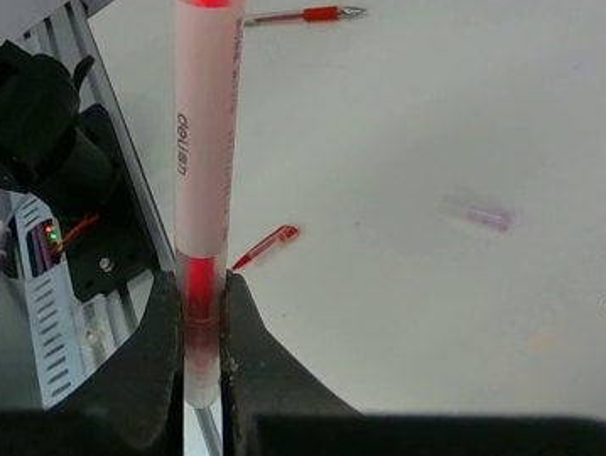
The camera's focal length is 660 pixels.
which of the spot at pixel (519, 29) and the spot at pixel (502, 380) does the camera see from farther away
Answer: the spot at pixel (519, 29)
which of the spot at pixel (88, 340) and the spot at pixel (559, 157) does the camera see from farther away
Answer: the spot at pixel (88, 340)
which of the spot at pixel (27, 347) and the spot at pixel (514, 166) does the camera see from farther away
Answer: the spot at pixel (27, 347)
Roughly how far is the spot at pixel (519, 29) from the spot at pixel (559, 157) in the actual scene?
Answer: 11.0 cm
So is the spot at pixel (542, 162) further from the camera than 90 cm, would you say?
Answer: no
